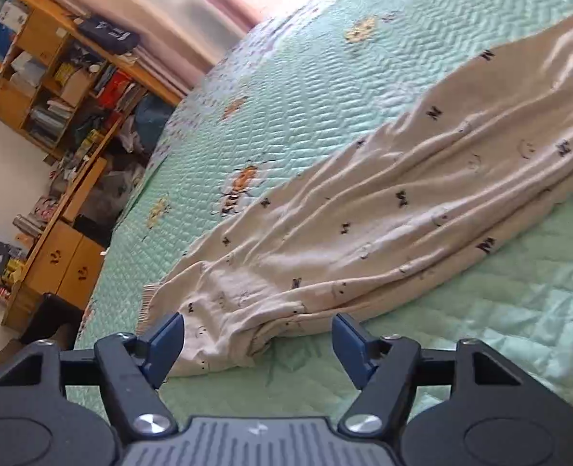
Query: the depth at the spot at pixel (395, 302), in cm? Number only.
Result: 22.0
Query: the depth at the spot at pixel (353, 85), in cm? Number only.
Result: 44.6
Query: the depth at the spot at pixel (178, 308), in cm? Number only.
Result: 42.1
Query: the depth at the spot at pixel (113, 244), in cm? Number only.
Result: 97.8
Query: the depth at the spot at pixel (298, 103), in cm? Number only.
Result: 55.3
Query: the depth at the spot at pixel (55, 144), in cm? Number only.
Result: 230.0
